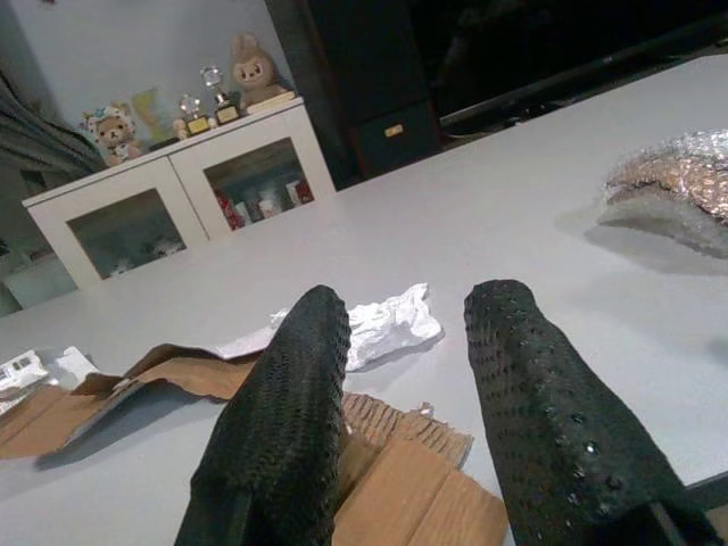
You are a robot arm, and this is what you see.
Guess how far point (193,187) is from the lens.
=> 111 cm from the camera.
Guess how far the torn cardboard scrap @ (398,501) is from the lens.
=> 17 cm from the camera.
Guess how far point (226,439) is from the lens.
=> 6 cm from the camera.
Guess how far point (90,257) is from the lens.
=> 113 cm from the camera.
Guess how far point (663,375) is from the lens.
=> 20 cm from the camera.
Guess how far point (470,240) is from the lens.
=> 41 cm from the camera.
